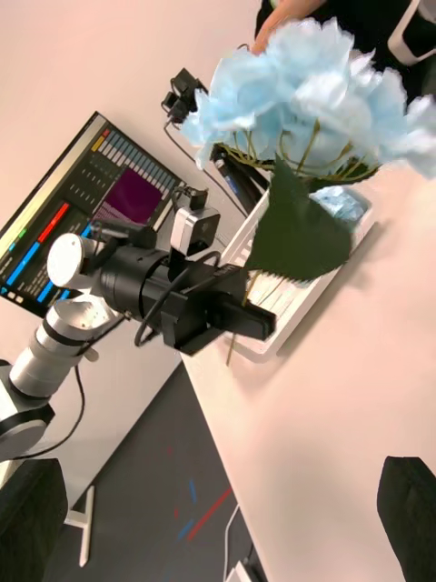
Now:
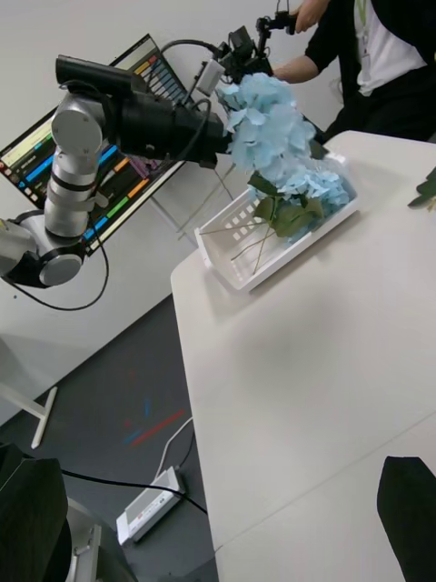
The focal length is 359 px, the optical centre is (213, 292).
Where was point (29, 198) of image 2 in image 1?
[13, 301]
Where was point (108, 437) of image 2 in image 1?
[160, 536]
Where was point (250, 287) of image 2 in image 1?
[275, 348]
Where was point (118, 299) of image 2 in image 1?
[134, 376]
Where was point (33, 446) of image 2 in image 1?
[81, 564]
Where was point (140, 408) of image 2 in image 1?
[186, 493]
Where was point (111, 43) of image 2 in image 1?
[63, 129]
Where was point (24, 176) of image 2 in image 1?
[5, 281]
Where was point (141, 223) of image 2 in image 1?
hidden
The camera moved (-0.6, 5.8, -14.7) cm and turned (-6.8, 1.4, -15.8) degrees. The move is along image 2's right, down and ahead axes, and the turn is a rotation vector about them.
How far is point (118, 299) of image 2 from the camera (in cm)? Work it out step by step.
Match in image 1: (134, 376)
Lens distortion: small
With the camera's turn undone = (134, 376) rotated by (6.8, -1.4, 15.8) degrees = (112, 308)
Shift in y = 308 - 299 = 9 px, too small to triangulate
Depth ≈ 280.2 cm
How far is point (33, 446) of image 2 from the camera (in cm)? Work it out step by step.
Match in image 1: (81, 564)
Lens distortion: too large to triangulate
Depth ≈ 262.9 cm
